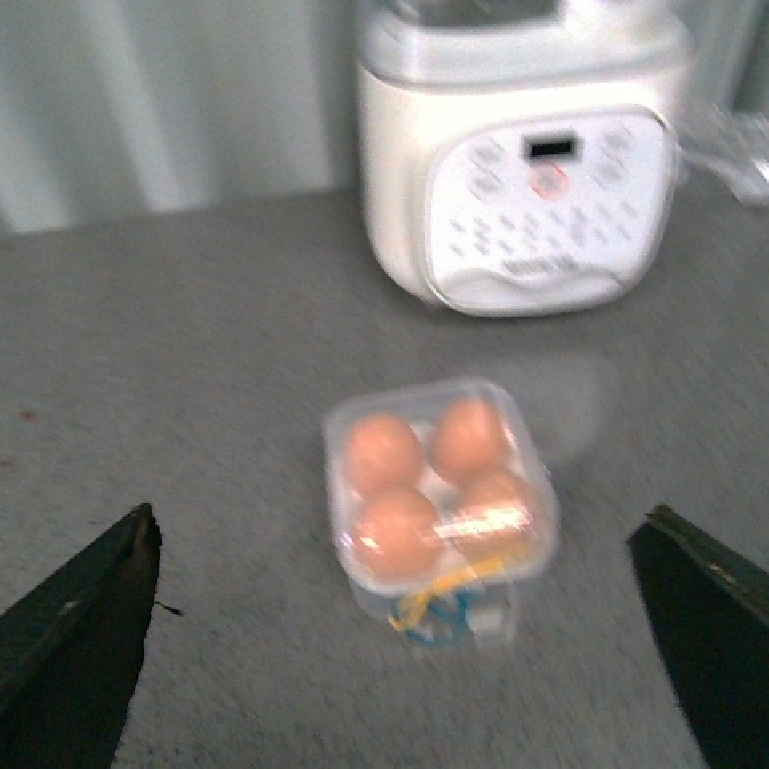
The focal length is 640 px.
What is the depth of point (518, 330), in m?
0.47
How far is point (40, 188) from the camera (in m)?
0.64
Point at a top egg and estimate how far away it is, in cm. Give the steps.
Location: (470, 441)
Opposite edges: (431, 455), (504, 421)
Apparent size = sqrt((504 - 431)**2 + (455 - 421)**2) = 81 px
Actual size ~ 4.0 cm
Distance = focal length * actual size / apparent size = 640 * 4.0 / 81 = 31.6 cm
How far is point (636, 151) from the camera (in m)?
0.38
